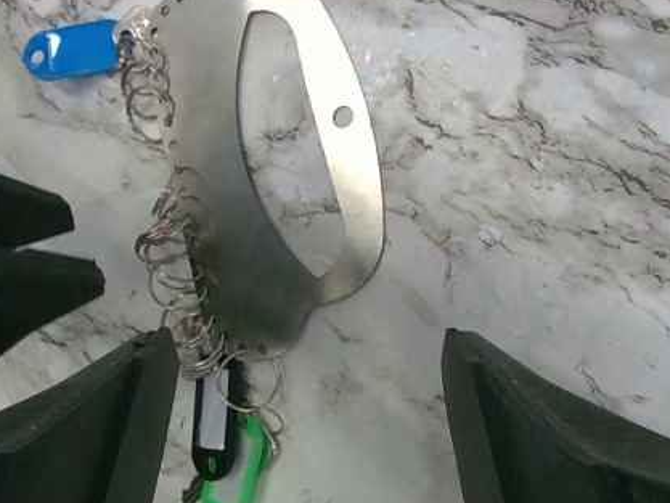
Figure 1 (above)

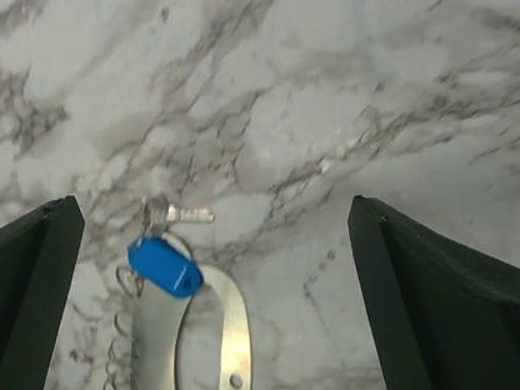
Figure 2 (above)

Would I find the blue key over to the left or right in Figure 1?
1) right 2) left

2

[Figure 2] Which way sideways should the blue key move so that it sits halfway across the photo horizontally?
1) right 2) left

1

